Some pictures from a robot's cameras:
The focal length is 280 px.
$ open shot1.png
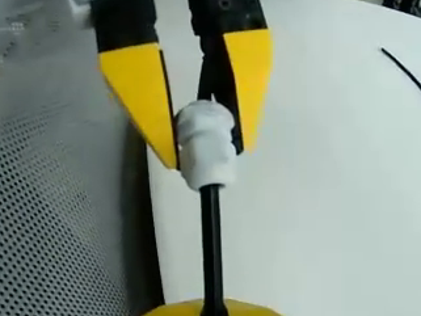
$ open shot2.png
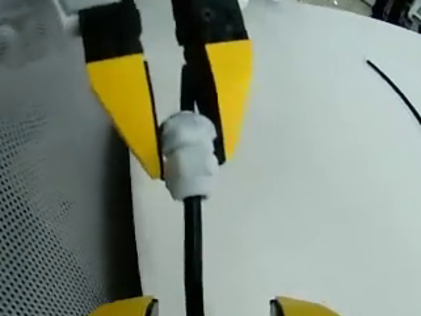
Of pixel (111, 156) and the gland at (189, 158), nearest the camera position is the gland at (189, 158).
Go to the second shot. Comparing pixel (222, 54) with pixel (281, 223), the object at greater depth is pixel (281, 223).
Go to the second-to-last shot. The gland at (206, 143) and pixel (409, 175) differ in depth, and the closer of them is the gland at (206, 143).
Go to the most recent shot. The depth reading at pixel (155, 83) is 30.5 cm.
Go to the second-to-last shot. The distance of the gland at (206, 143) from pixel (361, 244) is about 16.9 cm.
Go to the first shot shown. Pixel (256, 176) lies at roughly 22.6 cm from the camera.
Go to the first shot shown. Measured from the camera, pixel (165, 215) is 20.2 cm away.
